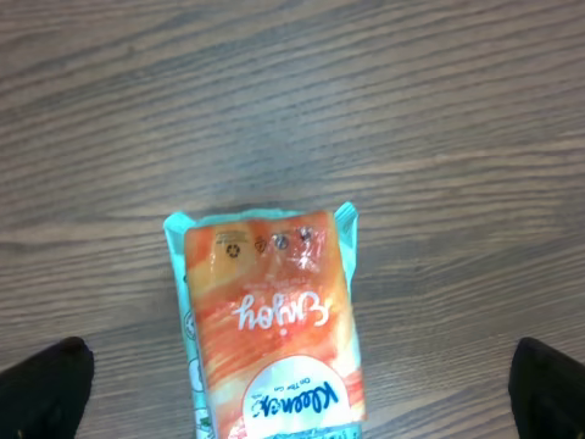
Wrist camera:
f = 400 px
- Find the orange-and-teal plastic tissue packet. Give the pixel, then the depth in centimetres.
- (x=268, y=323), 13.3 cm
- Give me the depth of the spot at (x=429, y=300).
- 27.2 cm
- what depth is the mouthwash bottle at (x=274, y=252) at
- No mouthwash bottle in this image
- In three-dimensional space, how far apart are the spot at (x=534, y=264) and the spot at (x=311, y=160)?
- 17.5 cm
